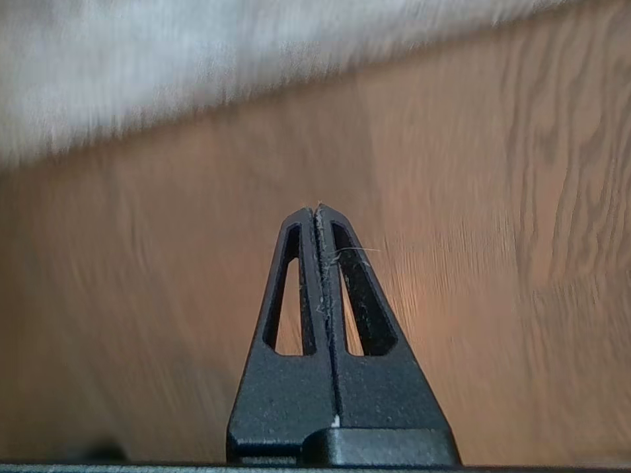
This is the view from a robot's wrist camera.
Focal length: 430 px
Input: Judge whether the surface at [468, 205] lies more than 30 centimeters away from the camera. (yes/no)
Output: yes
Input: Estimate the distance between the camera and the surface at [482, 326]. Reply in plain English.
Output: In camera coordinates, the surface at [482, 326] has a depth of 48 centimeters.
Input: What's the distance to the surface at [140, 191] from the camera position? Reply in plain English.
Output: The photo places the surface at [140, 191] at a depth of 42 centimeters.
